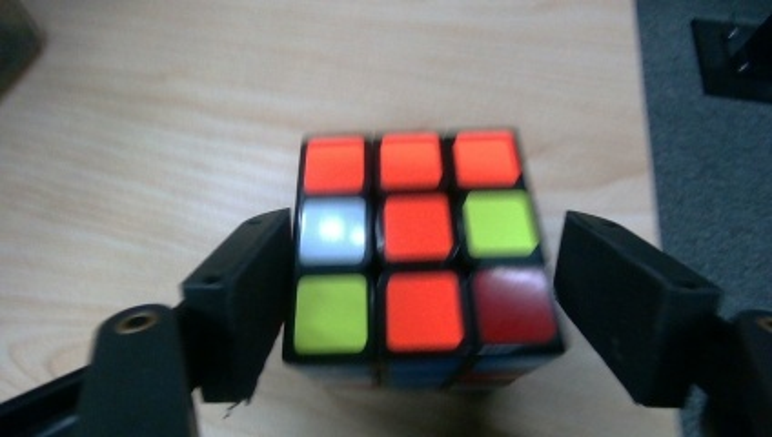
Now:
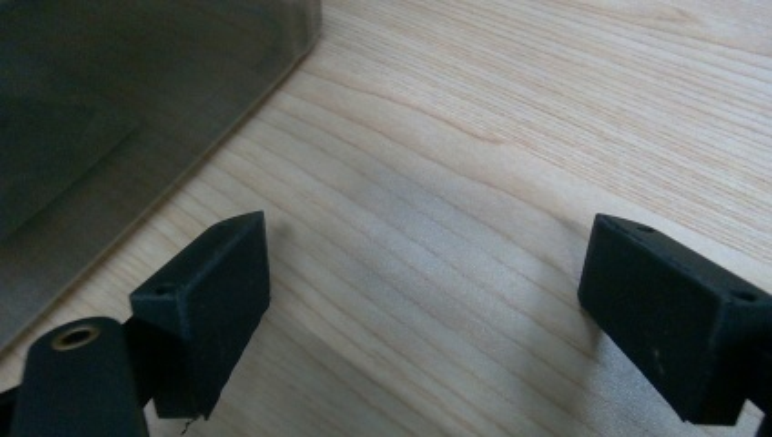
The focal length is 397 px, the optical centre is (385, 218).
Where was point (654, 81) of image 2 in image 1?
[270, 19]
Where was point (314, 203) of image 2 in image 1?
[45, 141]
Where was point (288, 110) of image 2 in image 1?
[25, 94]
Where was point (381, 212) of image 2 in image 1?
[90, 134]
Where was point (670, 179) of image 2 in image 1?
[270, 71]
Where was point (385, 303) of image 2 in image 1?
[91, 178]
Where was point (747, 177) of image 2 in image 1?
[314, 59]
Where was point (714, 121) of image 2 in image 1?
[302, 33]
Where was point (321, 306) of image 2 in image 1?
[51, 191]
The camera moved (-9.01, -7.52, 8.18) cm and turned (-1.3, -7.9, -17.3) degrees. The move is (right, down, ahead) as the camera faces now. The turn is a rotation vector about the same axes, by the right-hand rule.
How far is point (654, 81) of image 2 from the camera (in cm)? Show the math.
Same point in image 1: (270, 19)
Lens distortion: small
With the camera's turn undone = (270, 19) rotated by (1.3, 7.9, 17.3) degrees = (390, -5)
Shift in x = 390 - 654 = -264 px
Pixels from centre = 390 - 385 = 5 px
Depth = (focal length * move right - pixels from centre * move ahead) / shift = (397 * (-9.01) - 5 * 8.18) / (-264) = (-3576.97 - 40.9) / (-264) = -3617.87 / (-264) = 13.7 cm
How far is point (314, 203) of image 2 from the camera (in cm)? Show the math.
Same point in image 1: (45, 141)
Lens distortion: small
With the camera's turn undone = (45, 141) rotated by (1.3, 7.9, 17.3) degrees = (162, 58)
Shift in x = 162 - 314 = -152 px
Pixels from centre = 162 - 385 = -223 px
Depth = (focal length * move right - pixels from centre * move ahead) / shift = (397 * (-9.01) - (-223) * 8.18) / (-152) = (-3576.97 - (-1824.14)) / (-152) = -1752.83 / (-152) = 11.5 cm
